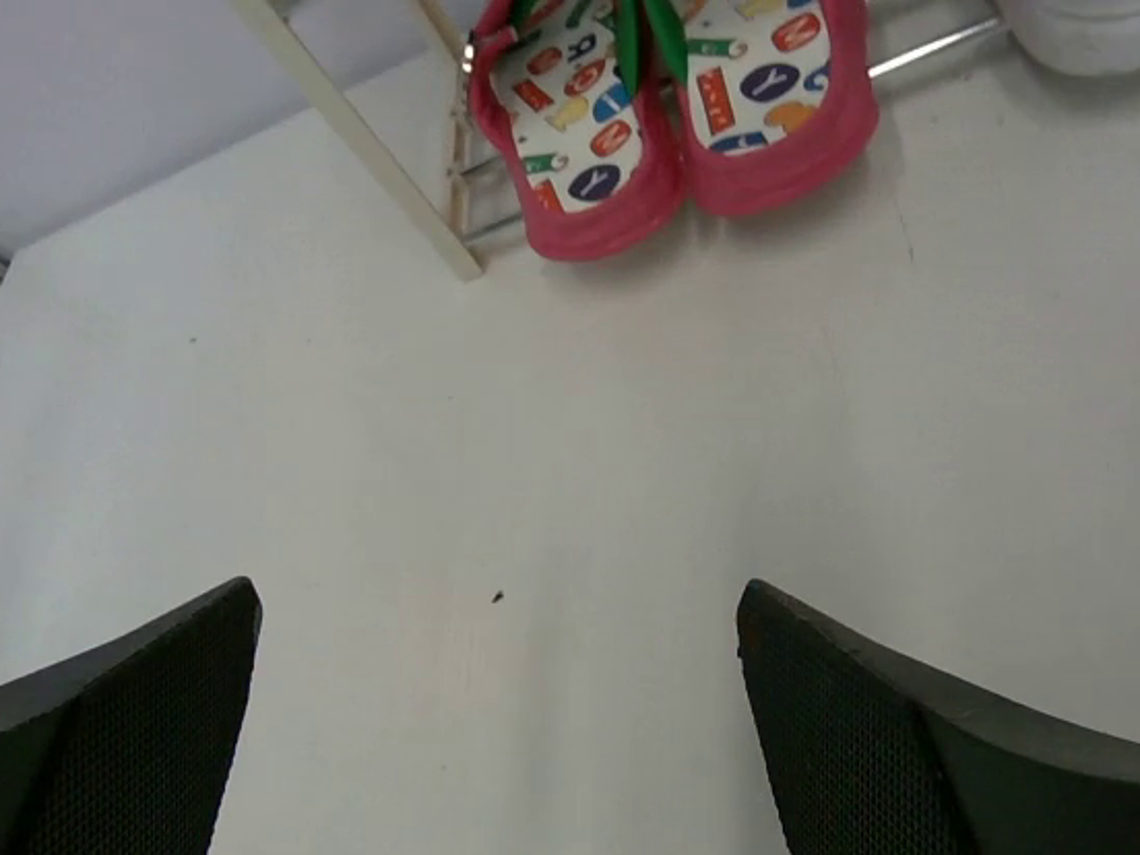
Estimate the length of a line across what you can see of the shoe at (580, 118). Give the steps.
Real size ≈ 9.2 cm
Edge pixels: (493, 144), (660, 96)
Size in pixels = sqrt((660 - 493)^2 + (144 - 96)^2) = 174 px
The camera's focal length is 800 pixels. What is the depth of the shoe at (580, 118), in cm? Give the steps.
Distance = focal length * real size / size in pixels = 800 * 9.2 / 174 = 42.3 cm
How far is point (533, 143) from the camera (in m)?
0.426
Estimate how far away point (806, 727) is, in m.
0.114
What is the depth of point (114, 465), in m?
0.621
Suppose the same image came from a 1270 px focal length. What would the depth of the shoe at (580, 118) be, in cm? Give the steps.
Distance = focal length * real size / size in pixels = 1270 * 9.2 / 174 = 67.1 cm
